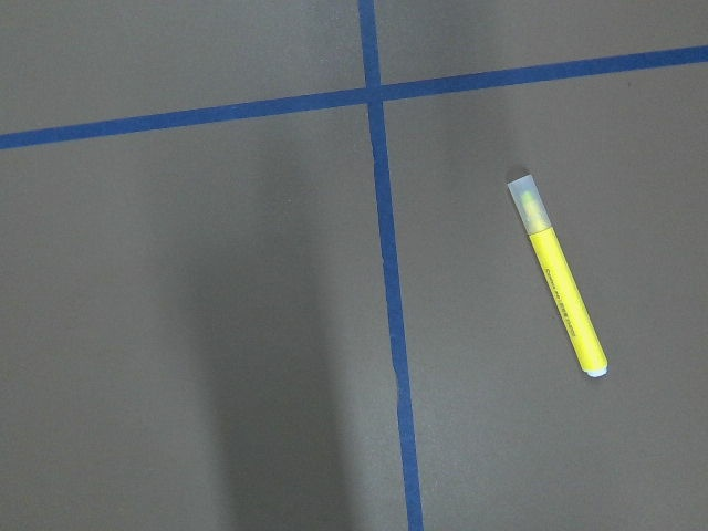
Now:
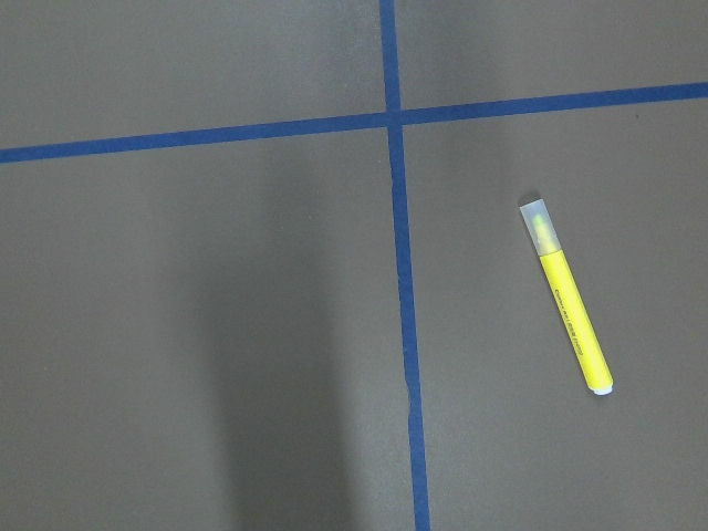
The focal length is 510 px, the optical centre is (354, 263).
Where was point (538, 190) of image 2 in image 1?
[526, 166]
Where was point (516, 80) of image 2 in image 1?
[501, 50]
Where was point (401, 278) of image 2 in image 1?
[385, 261]
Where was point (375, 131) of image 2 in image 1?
[355, 107]
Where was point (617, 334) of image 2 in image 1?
[612, 313]
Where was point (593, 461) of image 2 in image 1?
[588, 445]
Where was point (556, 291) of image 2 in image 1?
[547, 270]
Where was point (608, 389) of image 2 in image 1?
[603, 371]
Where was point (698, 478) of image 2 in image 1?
[697, 459]
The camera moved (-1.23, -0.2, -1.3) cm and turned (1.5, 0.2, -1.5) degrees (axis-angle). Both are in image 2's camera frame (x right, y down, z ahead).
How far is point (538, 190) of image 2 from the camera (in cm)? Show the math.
Same point in image 1: (526, 166)
Lens distortion: small
Without the rotation = (526, 166) rotated by (-1.5, -0.2, 1.5) degrees = (526, 184)
Disparity in x = 526 − 538 = -12 px
Pixels from centre = 526 − 354 = 172 px
Depth = (focal length × move right − pixels from centre × move ahead) ÷ disparity = (510 × (-1.23) − 172 × (-1.3)) ÷ (-12) = (-627.3 − (-223.6)) ÷ (-12) = -403.7 ÷ (-12) = 33.6 cm
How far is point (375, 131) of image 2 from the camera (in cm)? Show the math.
Same point in image 1: (355, 107)
Lens distortion: small
Without the rotation = (355, 107) rotated by (-1.5, -0.2, 1.5) degrees = (357, 122)
Disparity in x = 357 − 375 = -18 px
Pixels from centre = 357 − 354 = 3 px
Depth = (focal length × move right − pixels from centre × move ahead) ÷ disparity = (510 × (-1.23) − 3 × (-1.3)) ÷ (-18) = (-627.3 − (-3.9)) ÷ (-18) = -623.4 ÷ (-18) = 34.6 cm
